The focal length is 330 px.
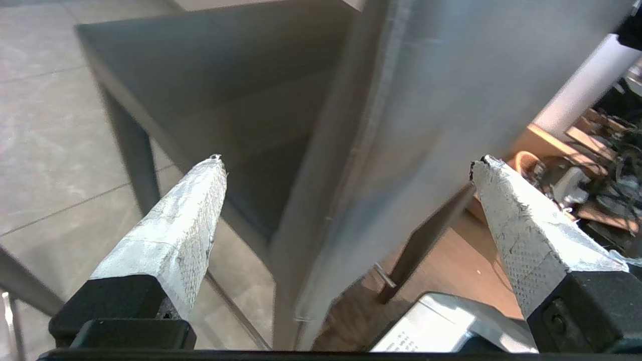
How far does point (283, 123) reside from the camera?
1.084ft

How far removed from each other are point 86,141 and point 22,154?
0.15m

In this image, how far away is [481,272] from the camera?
96.8 centimetres

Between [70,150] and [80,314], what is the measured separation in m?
1.10

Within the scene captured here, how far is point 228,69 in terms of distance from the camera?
37.3 cm

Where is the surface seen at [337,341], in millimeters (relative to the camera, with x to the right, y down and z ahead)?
(37, 361, 747)

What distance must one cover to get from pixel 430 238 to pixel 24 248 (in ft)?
2.89

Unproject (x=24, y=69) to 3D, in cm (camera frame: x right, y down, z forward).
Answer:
(-101.7, -39.6, 109.3)

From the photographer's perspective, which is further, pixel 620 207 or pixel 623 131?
pixel 623 131

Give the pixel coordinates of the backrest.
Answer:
(400, 125)

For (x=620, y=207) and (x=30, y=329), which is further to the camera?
(x=620, y=207)

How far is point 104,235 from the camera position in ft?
2.58

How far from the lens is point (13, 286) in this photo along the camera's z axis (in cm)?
51.3

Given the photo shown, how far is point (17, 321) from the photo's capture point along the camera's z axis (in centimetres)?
63.2

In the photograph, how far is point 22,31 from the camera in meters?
1.21

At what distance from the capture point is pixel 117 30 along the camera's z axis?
386 mm

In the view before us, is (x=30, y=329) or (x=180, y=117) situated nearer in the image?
(x=180, y=117)

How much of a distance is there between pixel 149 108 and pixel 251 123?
0.329 ft
